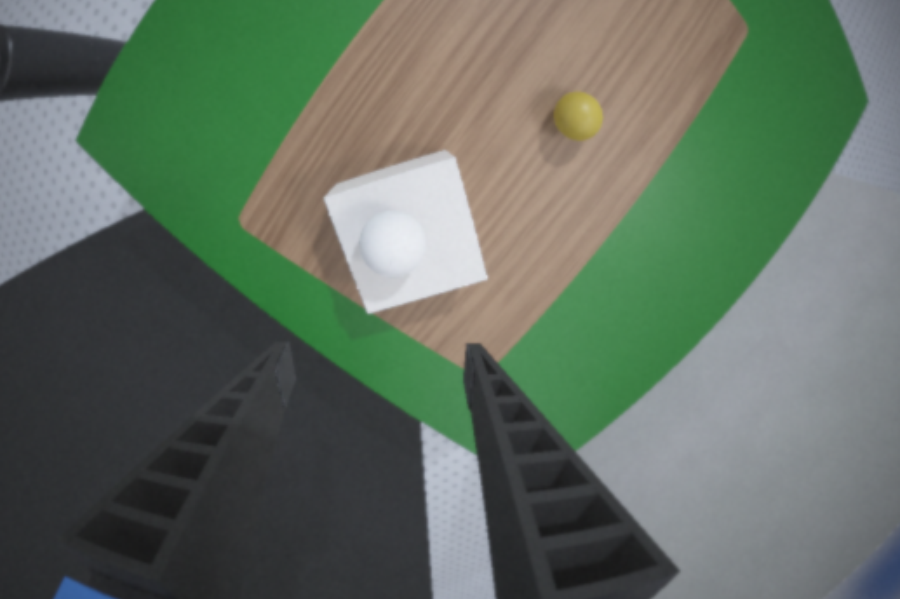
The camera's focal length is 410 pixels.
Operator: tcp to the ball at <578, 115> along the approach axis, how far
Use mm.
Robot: ~187 millimeters
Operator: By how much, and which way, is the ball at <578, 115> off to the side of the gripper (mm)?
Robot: 137 millimeters to the right
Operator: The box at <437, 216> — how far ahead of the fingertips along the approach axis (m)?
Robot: ~0.162 meters
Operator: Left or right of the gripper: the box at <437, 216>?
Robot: right
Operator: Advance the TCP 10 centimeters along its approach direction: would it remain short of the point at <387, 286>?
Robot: yes
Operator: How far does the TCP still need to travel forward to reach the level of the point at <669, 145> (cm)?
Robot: ~22.7 centimeters
